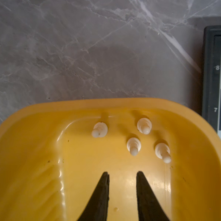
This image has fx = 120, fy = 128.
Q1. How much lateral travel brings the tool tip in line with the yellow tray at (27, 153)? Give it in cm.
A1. Left by 8.5 cm.

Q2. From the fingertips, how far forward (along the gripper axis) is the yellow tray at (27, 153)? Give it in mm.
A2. 22 mm.

